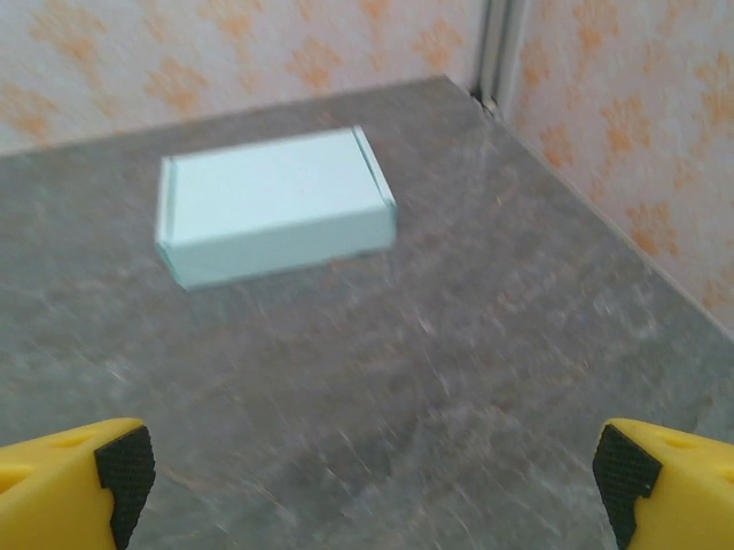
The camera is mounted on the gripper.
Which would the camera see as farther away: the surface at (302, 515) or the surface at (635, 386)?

surface at (635, 386)

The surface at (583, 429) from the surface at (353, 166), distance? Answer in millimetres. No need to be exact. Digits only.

223

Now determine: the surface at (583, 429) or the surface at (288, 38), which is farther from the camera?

surface at (288, 38)

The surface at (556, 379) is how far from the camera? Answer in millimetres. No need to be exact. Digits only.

253

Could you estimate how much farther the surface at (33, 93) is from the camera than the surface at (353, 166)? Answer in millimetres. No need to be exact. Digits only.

90

